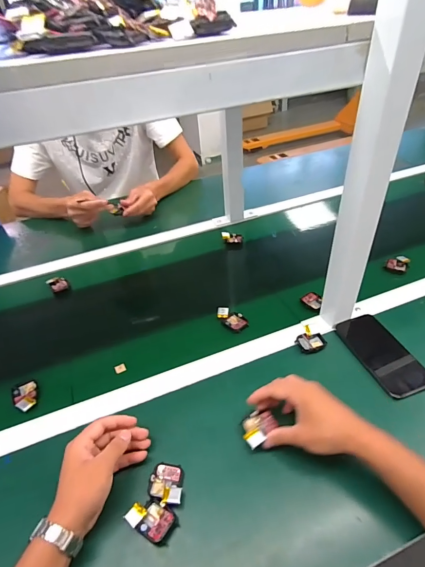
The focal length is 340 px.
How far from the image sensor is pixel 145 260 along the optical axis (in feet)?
4.248

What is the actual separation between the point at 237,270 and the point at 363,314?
0.424m

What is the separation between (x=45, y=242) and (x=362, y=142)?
78.9cm

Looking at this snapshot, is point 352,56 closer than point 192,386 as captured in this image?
Yes

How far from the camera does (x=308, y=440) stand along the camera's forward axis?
0.385 m

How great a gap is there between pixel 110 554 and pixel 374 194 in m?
0.529

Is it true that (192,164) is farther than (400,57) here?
Yes

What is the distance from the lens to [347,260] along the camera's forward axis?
0.507 meters

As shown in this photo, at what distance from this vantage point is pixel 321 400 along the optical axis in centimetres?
39.9

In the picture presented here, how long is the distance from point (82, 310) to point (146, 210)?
0.412m

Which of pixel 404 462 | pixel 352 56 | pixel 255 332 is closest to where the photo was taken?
pixel 404 462

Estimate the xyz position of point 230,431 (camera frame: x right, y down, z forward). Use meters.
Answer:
(0.025, 0.210, 0.455)

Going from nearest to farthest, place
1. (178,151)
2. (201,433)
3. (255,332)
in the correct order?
(201,433)
(255,332)
(178,151)

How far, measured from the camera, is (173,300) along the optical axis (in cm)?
120.7

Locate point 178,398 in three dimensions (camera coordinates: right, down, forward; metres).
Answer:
(-0.052, 0.177, 0.502)

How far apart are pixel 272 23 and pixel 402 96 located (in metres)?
0.214

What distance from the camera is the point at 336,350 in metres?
0.540

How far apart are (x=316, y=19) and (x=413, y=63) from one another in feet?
0.557

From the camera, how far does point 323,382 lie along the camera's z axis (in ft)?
1.674

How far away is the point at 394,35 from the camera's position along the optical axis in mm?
348

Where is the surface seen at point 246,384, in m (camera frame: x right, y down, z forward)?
(0.053, 0.159, 0.508)

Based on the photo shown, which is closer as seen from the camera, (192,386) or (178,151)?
(192,386)

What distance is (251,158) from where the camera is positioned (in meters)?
2.755
